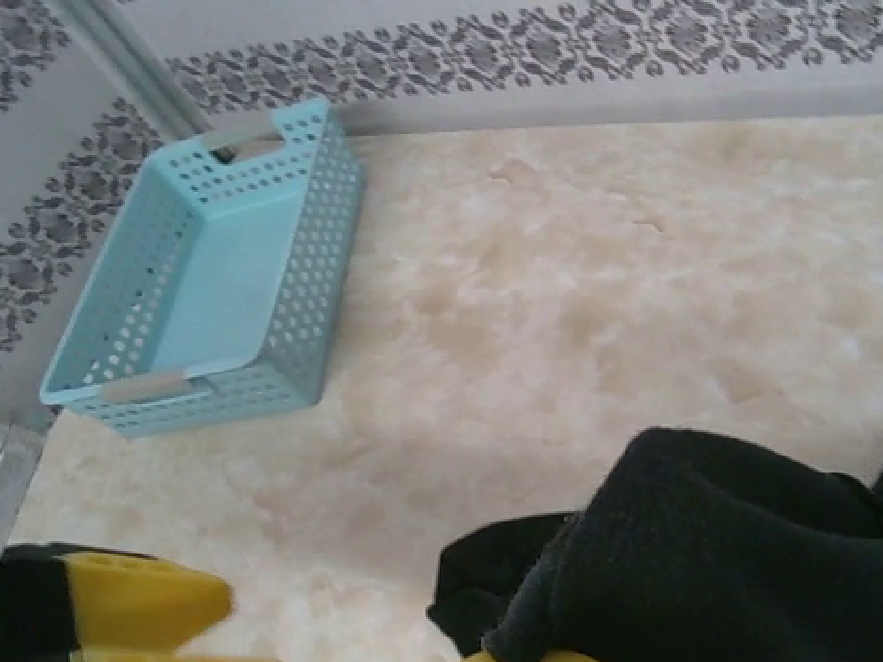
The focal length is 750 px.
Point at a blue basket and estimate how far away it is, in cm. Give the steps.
Position in the image: (202, 323)
Edge pixels: (163, 431), (300, 104)
Apparent size = √((300 − 163)² + (431 − 104)²) = 355 px
Real size ≈ 31.2 cm
Depth = focal length × real size / apparent size = 750 × 31.2 / 355 = 65.9 cm
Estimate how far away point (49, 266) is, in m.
0.733
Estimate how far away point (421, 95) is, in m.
0.698
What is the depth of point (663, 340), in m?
0.504
